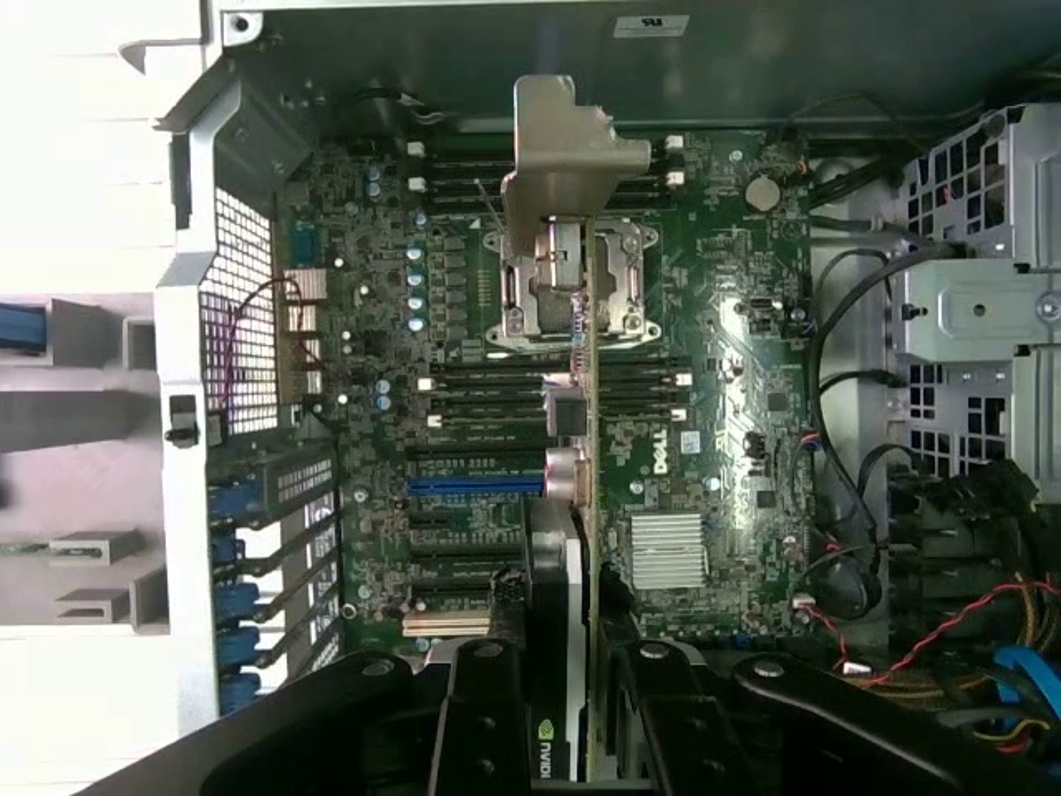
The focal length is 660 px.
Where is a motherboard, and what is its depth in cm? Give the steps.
Location: (440, 344)
Edge pixels: (308, 400), (803, 379)
Span in the image = sqrt((803 - 308)^2 + (400 - 379)^2) = 495 px
Physical span: about 29.3 cm
Depth = focal length * physical span / span in the image = 660 * 29.3 / 495 = 39.1 cm
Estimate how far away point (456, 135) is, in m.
0.381
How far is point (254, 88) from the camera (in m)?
0.264
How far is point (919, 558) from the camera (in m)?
0.321
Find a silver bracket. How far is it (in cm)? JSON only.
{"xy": [572, 158], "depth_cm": 12.0}
